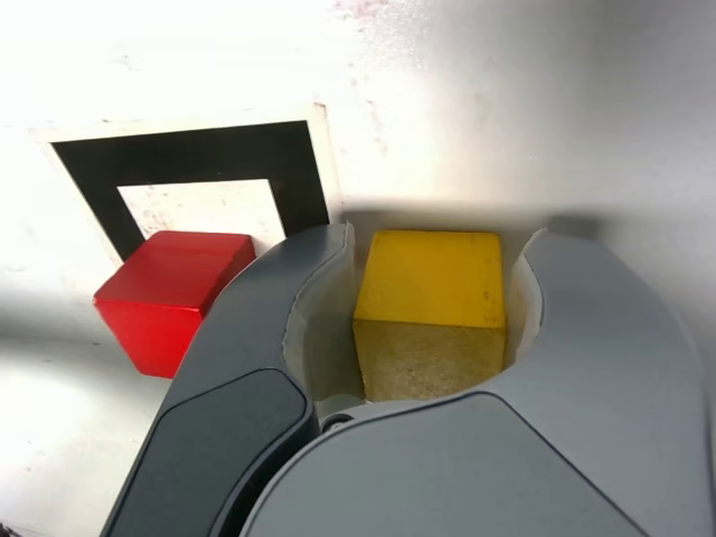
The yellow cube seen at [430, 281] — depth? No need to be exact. approximately 12 centimeters
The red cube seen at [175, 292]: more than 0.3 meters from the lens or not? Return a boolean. false
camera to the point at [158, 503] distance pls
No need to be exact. approximately 6 centimeters
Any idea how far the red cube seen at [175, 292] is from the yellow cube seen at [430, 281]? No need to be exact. approximately 8 centimeters
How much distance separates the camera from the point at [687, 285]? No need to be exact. approximately 14 centimeters
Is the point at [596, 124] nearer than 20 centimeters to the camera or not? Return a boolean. true
